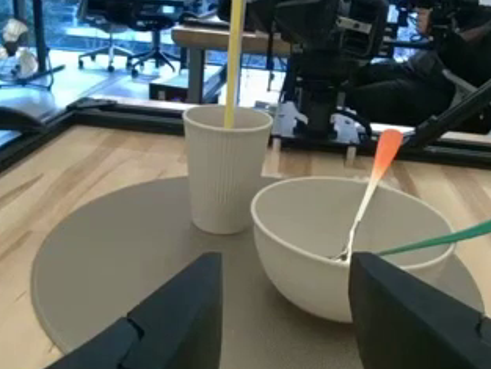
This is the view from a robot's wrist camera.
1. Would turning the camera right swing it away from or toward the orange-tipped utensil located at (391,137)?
toward
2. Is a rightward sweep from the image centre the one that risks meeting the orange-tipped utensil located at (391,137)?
yes
